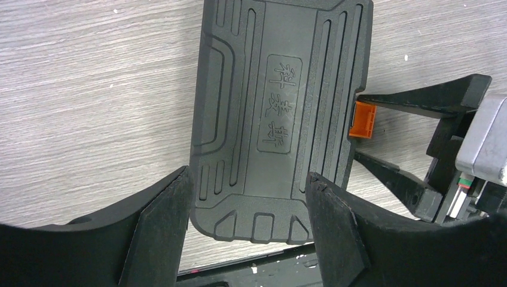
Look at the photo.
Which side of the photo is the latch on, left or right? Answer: right
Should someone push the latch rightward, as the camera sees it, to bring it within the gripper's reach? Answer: no
